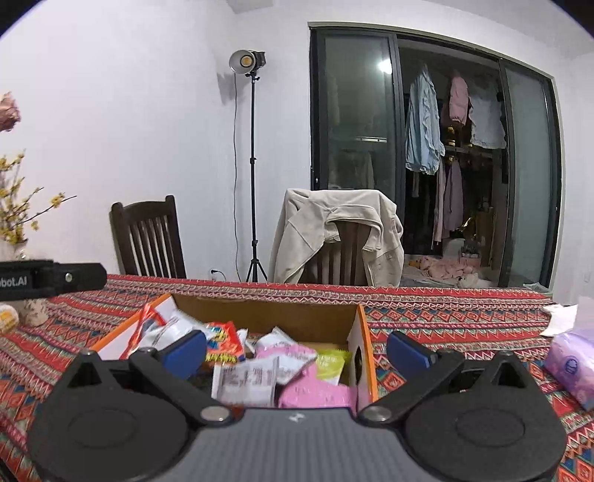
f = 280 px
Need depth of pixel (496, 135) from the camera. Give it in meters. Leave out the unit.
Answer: 2.089
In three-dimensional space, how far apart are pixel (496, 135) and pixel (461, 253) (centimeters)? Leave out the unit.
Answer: 166.9
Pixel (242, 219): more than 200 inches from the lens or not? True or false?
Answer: False.
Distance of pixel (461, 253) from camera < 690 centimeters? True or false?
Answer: True.
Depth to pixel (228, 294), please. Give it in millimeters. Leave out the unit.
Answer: 624
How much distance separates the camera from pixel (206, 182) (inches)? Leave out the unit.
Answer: 57.5
